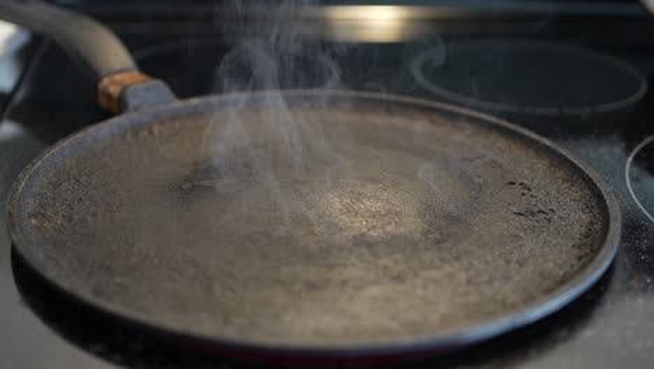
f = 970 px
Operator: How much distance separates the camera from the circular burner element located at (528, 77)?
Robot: 649 mm
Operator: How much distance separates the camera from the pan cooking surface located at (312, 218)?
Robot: 463 mm
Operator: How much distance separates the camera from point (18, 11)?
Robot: 600 mm
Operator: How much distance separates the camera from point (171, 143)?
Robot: 524 mm
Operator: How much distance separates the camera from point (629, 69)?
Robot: 657 mm
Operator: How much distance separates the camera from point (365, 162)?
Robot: 514 mm
